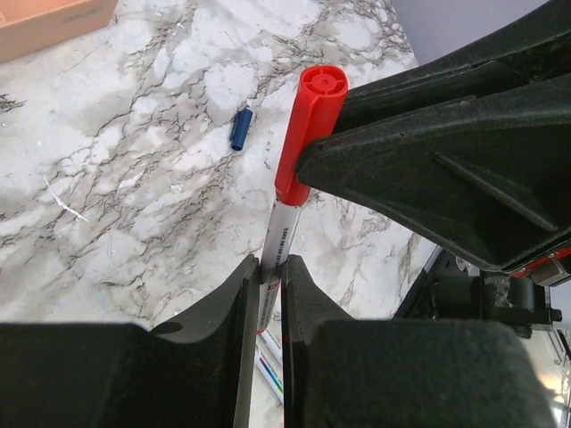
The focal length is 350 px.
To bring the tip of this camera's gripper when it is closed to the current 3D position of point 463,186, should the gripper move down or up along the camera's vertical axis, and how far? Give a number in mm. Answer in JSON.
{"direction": "up", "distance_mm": 28}

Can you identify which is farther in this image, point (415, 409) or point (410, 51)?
point (410, 51)

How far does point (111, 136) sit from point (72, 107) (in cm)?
3.2

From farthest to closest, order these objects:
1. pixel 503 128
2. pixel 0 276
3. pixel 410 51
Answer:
pixel 410 51, pixel 0 276, pixel 503 128

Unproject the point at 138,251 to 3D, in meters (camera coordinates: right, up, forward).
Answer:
(-0.114, -0.024, 0.264)

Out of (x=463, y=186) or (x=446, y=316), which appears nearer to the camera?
(x=463, y=186)

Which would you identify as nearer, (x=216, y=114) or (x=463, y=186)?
(x=463, y=186)

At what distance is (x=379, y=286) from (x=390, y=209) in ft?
1.154

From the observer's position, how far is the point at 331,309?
8.7cm

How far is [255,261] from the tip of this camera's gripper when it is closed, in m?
0.016

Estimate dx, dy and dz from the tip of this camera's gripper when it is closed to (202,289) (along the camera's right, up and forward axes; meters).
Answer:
(-0.065, -0.040, 0.143)

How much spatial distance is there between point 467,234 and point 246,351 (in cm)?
8.1

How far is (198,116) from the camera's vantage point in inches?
12.34

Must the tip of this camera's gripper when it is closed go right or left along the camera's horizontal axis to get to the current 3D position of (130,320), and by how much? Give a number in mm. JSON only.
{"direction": "left", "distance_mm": 108}

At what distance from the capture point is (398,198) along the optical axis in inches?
4.19

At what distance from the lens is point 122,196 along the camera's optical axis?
0.862 ft

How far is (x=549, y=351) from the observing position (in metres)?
0.762

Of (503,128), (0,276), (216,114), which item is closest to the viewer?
(503,128)

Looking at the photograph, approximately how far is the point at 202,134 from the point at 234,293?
24.3 centimetres

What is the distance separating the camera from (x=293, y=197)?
110 mm

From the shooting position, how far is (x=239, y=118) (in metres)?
0.332

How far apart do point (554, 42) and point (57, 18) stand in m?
0.268

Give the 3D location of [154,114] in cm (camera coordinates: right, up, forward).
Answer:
(-11.1, 8.6, 28.8)

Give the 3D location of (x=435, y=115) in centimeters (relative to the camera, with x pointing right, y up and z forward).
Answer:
(3.7, 2.6, 8.7)

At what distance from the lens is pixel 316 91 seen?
0.086 m

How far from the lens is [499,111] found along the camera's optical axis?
8.3 centimetres
